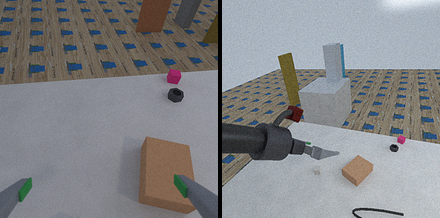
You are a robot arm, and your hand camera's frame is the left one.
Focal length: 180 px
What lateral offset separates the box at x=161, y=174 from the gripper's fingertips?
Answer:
0.070 meters right
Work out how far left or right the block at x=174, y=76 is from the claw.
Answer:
0.147 meters right
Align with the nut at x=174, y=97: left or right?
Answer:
right
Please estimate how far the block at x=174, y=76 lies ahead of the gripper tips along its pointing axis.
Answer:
0.247 meters
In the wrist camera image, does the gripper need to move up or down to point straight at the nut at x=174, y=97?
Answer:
up
